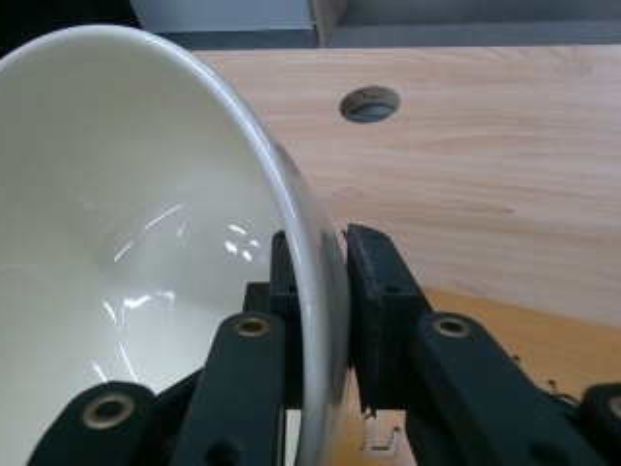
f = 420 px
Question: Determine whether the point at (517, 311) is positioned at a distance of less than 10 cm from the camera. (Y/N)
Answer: N

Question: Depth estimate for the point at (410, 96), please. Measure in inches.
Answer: 13.6 in

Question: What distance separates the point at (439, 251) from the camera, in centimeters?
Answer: 25.1 cm

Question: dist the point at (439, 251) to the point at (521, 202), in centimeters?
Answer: 6.1 cm

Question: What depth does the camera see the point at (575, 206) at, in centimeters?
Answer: 25.3 cm

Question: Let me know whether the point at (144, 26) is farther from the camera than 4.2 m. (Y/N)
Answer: N

